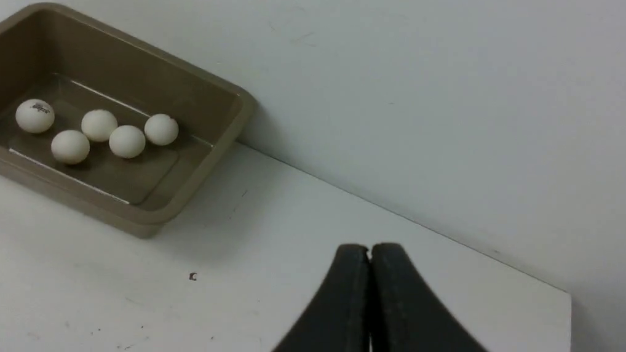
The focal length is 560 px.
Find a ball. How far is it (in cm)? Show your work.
Location: (35, 116)
Opposite edges: (35, 99), (35, 133)
Apparent size = 133 - 99 = 34 px
Physical size ≈ 3.9 cm
Depth = focal length * physical size / apparent size = 560 * 3.9 / 34 = 64.2 cm
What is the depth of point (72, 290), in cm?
56.2
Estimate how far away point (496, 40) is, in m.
0.547
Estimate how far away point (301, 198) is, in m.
0.718
